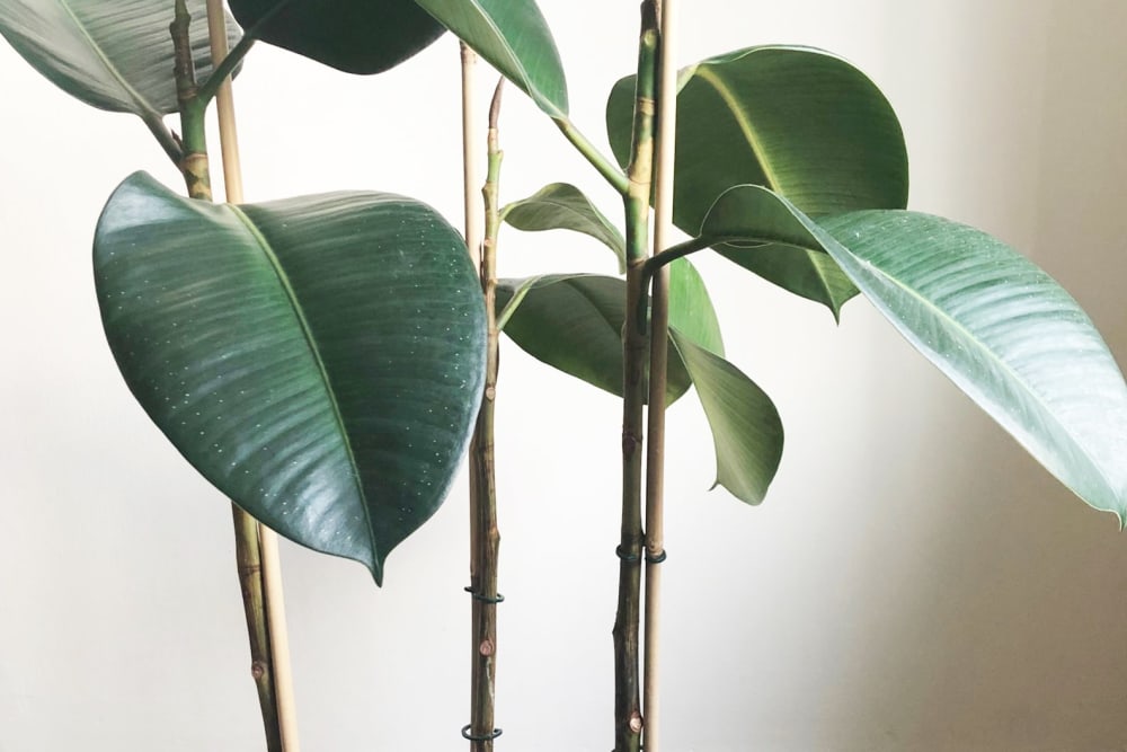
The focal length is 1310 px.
Is the green leaf at (x=301, y=353) farther from the camera than the spot at pixel (x=773, y=121)? Yes or no?
No
Is the leaf midrib at (x=316, y=356) farther from the camera than the green stem at (x=593, y=156)? Yes or no?
No
Is the spot at pixel (x=1044, y=417) farther from the camera than the spot at pixel (x=741, y=221)? Yes or no?
No
Give me the depth of the spot at pixel (x=429, y=299). Use millimeters. Just the number.
496
